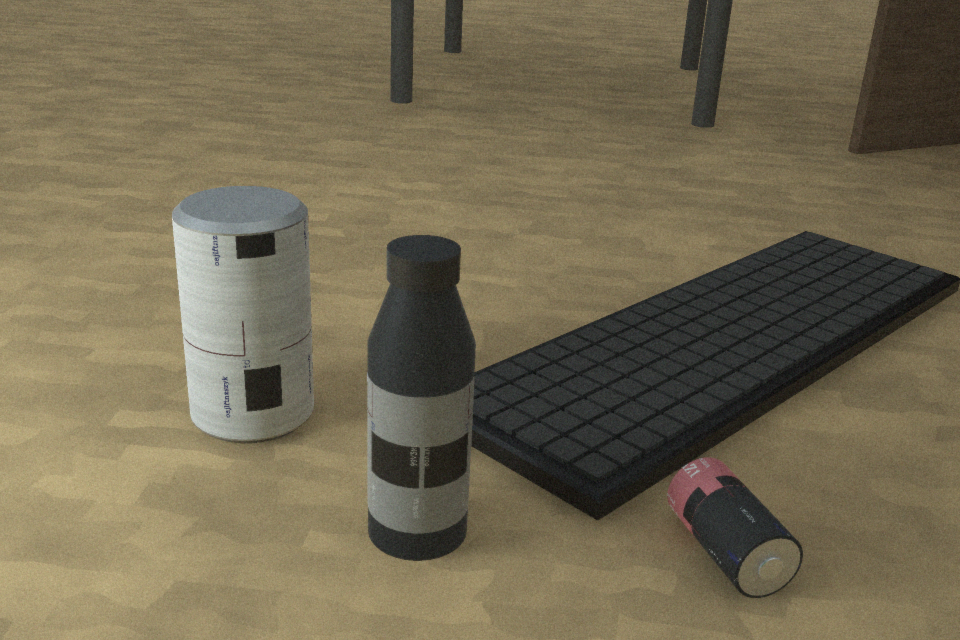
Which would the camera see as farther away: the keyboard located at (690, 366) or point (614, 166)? point (614, 166)
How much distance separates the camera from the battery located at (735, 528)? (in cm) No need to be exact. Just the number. 42
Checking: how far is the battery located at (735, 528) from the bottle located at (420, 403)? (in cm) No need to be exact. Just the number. 15
